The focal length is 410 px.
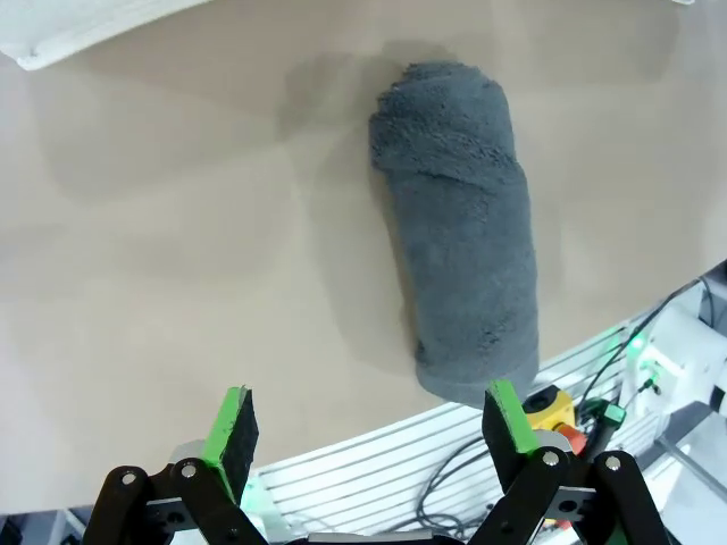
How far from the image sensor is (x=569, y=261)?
1.007 ft

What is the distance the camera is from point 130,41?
0.18 m

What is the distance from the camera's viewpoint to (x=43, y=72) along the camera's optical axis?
0.561 feet

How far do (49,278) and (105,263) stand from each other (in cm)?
4.4

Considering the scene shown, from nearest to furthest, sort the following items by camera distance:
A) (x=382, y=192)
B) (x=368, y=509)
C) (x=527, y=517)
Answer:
(x=527, y=517), (x=382, y=192), (x=368, y=509)

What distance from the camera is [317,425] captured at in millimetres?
292

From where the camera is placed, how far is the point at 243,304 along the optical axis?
25.0 cm

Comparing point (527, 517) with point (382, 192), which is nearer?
point (527, 517)

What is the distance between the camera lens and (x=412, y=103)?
183 millimetres

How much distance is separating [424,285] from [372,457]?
1.199 feet

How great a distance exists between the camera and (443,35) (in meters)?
0.23

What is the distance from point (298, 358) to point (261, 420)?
0.06 m

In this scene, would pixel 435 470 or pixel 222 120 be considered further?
pixel 435 470

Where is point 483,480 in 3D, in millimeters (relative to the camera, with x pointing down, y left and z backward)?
(318, -190, -577)

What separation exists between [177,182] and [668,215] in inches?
16.80

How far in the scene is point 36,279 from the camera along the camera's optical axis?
0.681 feet

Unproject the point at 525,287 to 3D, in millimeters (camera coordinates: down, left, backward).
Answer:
(5, -89, -213)
